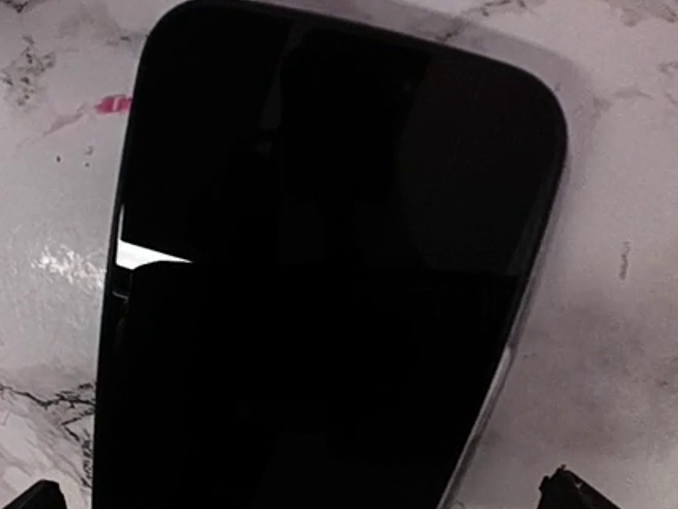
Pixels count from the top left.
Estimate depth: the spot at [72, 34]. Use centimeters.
10.7 centimeters
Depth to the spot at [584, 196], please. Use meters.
0.104 meters
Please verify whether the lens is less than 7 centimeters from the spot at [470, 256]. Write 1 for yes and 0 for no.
0
